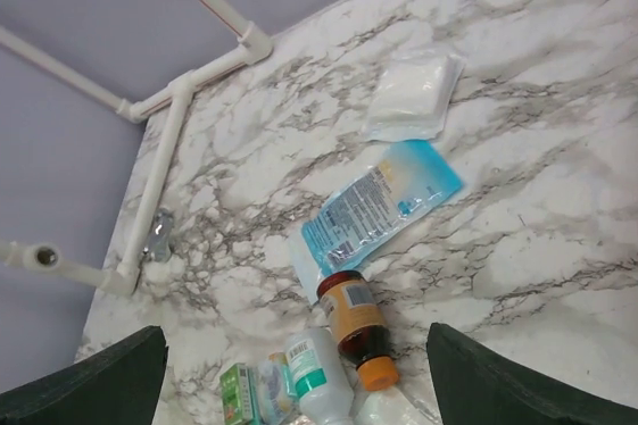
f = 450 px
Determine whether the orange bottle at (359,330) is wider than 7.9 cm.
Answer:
No
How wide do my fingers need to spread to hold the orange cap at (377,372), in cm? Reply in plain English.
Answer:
Looks like 2.7 cm.
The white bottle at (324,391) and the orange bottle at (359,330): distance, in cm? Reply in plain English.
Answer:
About 5.7 cm apart.
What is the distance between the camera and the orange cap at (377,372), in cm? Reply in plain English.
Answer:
About 34.0 cm.
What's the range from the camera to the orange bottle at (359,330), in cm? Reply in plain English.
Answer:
I'd estimate 35.2 cm.
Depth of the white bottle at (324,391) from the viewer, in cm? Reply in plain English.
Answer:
Its depth is about 35.7 cm.
